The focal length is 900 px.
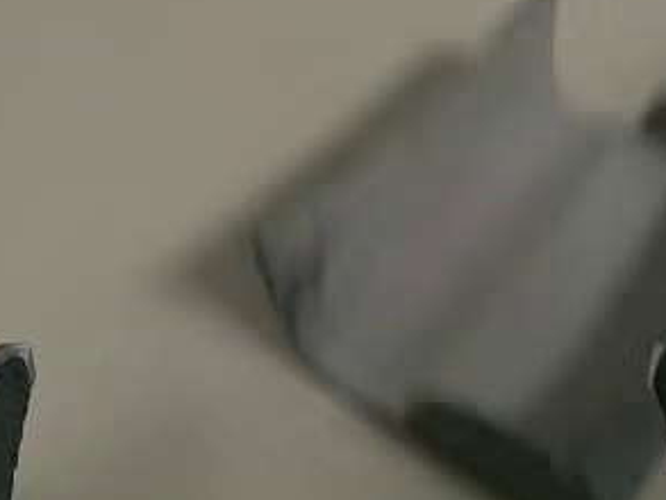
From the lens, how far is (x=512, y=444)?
0.219 meters

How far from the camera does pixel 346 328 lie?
25.6cm

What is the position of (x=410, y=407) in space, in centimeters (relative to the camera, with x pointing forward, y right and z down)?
(23.7, 2.0, 4.2)

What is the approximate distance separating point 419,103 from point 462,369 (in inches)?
4.25

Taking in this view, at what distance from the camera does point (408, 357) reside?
25.2cm

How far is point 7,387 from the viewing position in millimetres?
92

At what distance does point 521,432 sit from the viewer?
21.7 centimetres

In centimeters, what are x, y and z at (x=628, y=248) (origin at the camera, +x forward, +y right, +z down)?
(28.8, 9.2, 0.0)

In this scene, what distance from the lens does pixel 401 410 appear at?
0.242 metres

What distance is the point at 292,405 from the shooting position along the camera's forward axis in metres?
0.240

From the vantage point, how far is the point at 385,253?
27.6cm

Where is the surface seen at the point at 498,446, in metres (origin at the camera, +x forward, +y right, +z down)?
(0.223, 0.041, 0.049)

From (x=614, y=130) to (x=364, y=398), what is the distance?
0.478 feet

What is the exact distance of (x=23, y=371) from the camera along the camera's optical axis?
0.099 metres
